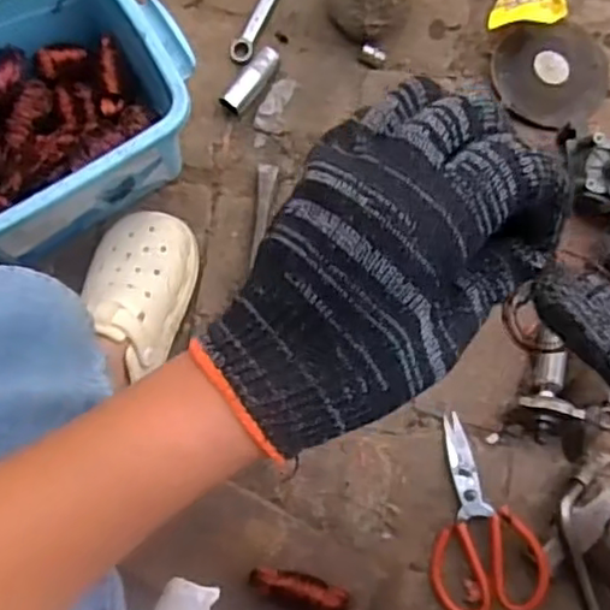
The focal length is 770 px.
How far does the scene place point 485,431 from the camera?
78.3 centimetres

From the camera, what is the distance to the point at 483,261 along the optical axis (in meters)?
0.26

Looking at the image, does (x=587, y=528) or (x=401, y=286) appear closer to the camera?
(x=401, y=286)

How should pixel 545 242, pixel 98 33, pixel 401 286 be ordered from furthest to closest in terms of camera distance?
1. pixel 98 33
2. pixel 545 242
3. pixel 401 286

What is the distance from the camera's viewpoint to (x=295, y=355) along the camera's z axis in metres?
0.25

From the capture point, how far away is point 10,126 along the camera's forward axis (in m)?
0.74

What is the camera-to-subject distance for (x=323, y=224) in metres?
0.25

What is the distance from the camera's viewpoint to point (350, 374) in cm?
24.7

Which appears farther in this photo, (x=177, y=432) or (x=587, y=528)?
(x=587, y=528)

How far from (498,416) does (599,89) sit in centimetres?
36.7

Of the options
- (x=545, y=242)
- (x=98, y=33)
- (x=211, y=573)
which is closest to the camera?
(x=545, y=242)

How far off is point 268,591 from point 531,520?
27.9 cm

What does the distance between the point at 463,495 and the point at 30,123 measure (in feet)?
1.82

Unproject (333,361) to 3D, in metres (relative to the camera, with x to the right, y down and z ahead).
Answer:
(0.009, 0.018, 0.245)

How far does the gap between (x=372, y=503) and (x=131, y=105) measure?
1.520 feet

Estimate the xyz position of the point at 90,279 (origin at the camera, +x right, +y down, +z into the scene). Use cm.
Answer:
(-21.2, -2.3, 76.5)

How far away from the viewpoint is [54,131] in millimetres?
755

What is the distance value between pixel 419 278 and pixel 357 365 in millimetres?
34

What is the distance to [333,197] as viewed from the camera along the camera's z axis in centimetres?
24.8

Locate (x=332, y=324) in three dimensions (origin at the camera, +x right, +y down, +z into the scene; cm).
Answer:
(0.9, 0.6, 24.2)

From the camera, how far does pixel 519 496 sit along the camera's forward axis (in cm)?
77.1

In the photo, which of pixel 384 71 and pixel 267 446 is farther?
pixel 384 71

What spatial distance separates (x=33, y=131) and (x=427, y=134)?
58.7 centimetres
